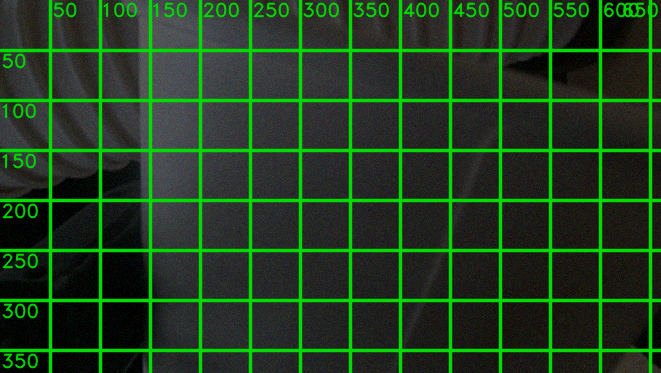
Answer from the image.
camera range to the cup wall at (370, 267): 5.4 centimetres.
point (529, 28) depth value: 18.3 centimetres.
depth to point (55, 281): 6.2 centimetres.
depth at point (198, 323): 6.9 centimetres.
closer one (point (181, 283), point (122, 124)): Point (181, 283).
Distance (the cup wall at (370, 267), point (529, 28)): 16.8 centimetres.
